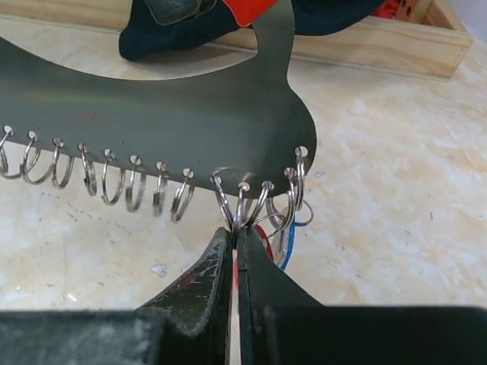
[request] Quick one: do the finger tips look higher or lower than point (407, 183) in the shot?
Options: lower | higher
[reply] lower
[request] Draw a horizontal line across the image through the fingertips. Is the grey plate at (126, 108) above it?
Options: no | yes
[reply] yes
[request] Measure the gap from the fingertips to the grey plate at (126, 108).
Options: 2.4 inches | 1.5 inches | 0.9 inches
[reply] 2.4 inches
